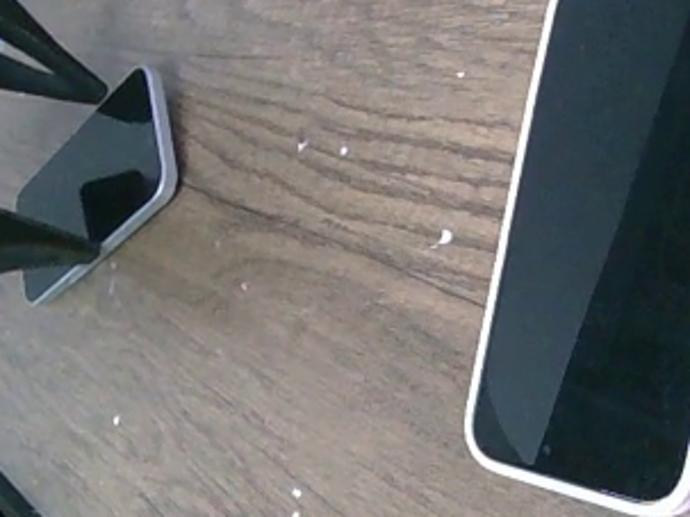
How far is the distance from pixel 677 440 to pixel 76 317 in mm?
352

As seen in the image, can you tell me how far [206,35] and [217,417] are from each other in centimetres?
18.4

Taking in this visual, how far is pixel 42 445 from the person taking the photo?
48.4 centimetres

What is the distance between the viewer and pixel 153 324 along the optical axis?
1.391ft

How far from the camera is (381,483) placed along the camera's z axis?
0.964 ft

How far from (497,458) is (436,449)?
0.037 metres

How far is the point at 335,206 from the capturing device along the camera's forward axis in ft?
1.122

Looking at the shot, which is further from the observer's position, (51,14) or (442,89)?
(51,14)

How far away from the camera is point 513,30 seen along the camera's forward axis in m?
0.292

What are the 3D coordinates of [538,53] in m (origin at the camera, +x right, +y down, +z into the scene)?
(0.062, -0.065, 0.282)

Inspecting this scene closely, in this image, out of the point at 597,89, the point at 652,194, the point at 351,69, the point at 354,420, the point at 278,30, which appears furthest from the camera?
the point at 278,30

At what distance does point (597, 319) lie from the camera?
0.230m

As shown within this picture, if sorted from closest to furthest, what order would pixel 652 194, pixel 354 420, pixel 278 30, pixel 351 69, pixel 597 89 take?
1. pixel 652 194
2. pixel 597 89
3. pixel 354 420
4. pixel 351 69
5. pixel 278 30

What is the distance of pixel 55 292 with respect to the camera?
497 mm

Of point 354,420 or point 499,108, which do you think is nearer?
point 499,108

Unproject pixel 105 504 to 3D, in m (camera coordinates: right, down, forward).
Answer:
(-0.110, 0.115, 0.423)

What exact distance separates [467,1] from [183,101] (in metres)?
0.179

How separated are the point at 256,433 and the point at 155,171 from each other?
0.142 metres

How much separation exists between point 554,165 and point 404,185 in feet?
0.246

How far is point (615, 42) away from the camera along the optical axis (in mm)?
245

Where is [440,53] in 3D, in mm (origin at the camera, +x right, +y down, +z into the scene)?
(34, -72, 317)

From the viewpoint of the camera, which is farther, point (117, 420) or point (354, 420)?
point (117, 420)

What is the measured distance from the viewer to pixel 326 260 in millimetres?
340
